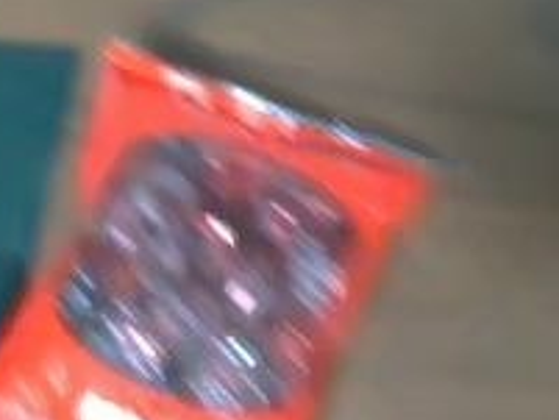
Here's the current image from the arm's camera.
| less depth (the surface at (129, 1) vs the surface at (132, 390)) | The surface at (132, 390). |
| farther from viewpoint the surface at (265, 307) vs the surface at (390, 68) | The surface at (390, 68). |
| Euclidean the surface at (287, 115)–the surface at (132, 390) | 10 centimetres. |
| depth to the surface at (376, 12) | 32 centimetres. |
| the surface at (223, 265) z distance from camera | 27 centimetres. |
